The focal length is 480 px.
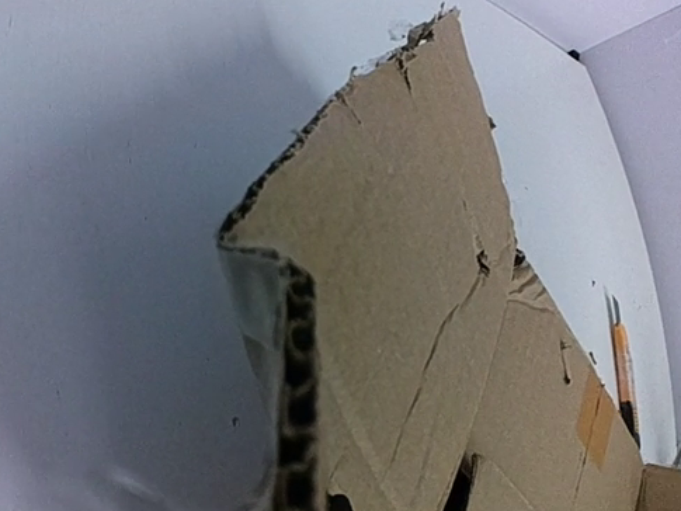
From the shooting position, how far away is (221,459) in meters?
0.185

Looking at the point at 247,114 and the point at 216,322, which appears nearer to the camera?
the point at 216,322

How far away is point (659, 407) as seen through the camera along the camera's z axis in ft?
1.947

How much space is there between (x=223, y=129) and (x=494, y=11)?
46.0 cm

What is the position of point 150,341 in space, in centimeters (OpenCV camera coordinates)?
(-7.6, 3.5, 18.0)

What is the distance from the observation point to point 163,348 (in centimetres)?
18.2

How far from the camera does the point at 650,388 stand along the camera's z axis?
0.574 metres

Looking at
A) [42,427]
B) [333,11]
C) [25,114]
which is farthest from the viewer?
[333,11]

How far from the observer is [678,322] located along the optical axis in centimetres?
69.4

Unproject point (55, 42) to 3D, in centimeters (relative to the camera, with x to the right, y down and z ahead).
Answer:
(-13.0, -10.1, 18.0)

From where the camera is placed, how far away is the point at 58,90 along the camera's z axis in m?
0.177

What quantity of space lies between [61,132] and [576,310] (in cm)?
45.3

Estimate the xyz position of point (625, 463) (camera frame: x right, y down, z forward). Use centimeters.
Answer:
(21.1, 14.9, 28.5)

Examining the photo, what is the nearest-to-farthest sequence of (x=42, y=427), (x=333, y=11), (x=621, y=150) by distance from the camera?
(x=42, y=427) < (x=333, y=11) < (x=621, y=150)

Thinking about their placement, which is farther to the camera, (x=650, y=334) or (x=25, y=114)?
(x=650, y=334)

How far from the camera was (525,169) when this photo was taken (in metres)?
0.440

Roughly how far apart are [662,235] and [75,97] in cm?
86.5

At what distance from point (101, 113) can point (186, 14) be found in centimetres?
8.4

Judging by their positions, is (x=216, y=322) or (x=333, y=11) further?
(x=333, y=11)

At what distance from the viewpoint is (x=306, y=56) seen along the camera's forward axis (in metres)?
0.282

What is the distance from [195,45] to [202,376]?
0.169 meters

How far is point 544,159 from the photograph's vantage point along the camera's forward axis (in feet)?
1.565
